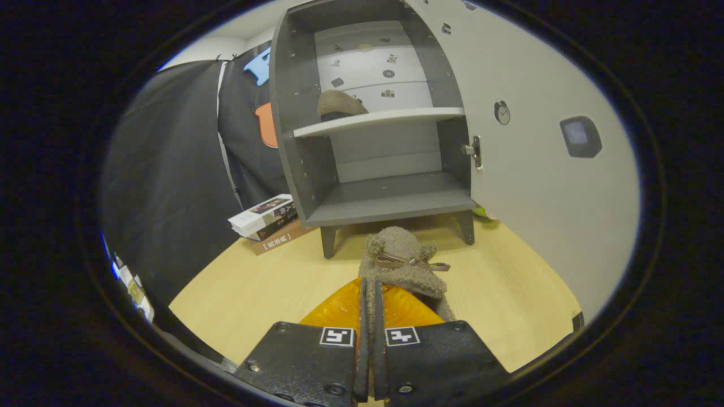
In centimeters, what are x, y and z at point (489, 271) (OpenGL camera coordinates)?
(23.7, -14.5, -27.2)

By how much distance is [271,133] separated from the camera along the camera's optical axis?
71.8 cm

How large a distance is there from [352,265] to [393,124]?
1.540 feet

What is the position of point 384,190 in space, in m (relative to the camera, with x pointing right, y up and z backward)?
(0.044, 0.044, -0.467)

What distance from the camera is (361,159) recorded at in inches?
22.67

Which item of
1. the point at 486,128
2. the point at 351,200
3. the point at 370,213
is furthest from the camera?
the point at 351,200

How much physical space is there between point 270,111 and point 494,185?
3.092 feet

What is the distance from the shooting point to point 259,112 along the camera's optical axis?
2.214 ft

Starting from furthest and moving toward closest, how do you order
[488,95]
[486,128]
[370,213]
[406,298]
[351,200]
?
1. [351,200]
2. [370,213]
3. [486,128]
4. [488,95]
5. [406,298]

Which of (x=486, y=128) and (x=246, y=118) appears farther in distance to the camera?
(x=246, y=118)

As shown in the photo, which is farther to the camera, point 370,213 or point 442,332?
point 370,213

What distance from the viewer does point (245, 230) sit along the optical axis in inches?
16.98

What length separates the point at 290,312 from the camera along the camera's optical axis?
26.3 centimetres

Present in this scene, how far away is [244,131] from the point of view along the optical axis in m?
0.71

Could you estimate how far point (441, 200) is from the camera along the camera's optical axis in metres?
0.35

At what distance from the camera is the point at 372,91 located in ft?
1.54

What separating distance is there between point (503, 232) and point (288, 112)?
598mm

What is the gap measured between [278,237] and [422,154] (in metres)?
0.55

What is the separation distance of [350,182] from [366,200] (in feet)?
0.65

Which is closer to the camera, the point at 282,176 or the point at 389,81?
the point at 389,81

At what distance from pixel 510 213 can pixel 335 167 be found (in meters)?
0.52

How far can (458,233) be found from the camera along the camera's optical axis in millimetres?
417

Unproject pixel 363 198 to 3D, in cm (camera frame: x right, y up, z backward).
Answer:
(-0.9, 2.1, -44.2)
